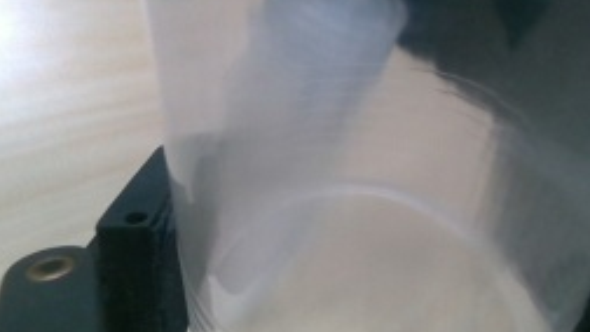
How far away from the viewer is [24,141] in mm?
302

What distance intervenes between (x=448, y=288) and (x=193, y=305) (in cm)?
3.9

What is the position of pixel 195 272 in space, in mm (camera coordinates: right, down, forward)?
(-15, 16, 77)

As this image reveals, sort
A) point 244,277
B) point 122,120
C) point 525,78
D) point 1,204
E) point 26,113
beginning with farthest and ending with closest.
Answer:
point 122,120 → point 26,113 → point 1,204 → point 244,277 → point 525,78

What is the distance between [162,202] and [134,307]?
1.6 centimetres

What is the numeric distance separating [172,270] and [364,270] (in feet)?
0.097

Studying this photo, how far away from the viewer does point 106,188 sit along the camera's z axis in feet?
0.993

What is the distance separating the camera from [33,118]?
0.316 m

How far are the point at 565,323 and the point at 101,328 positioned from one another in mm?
64

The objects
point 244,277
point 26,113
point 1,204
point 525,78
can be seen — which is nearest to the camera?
point 525,78

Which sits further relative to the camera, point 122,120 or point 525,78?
point 122,120

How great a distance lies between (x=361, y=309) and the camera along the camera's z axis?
6.9cm

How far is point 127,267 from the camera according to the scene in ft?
0.242

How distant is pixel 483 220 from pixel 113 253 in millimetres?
50

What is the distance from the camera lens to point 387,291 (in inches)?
2.67

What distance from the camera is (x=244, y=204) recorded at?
0.067 meters

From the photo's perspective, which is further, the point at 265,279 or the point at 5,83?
the point at 5,83

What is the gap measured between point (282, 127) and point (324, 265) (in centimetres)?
2.0

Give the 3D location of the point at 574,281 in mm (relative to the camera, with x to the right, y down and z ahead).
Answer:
(39, 16, 70)

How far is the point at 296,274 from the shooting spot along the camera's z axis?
69mm

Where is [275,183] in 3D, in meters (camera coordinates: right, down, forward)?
(-0.002, 0.002, 0.064)

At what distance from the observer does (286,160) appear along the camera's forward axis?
0.062m

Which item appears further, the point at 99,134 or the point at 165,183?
the point at 99,134
